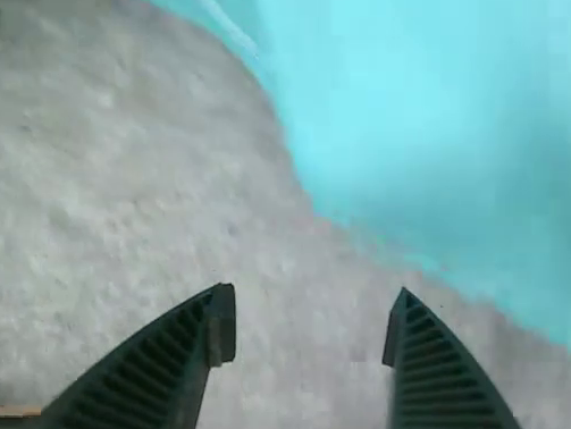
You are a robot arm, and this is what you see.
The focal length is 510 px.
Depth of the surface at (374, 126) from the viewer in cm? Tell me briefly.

18.5 centimeters.

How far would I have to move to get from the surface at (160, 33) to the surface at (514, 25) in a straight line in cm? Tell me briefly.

~11.7 centimeters

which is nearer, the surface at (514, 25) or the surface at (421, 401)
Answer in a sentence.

The surface at (421, 401) is closer.

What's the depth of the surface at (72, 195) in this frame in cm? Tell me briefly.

Estimated at 19.6 centimeters.

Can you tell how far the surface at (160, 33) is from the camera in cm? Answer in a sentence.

Its depth is about 17.1 centimeters.

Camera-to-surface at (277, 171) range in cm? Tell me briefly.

19.3 centimeters or so.

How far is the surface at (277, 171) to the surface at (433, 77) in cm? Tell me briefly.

Close to 6.4 centimeters.

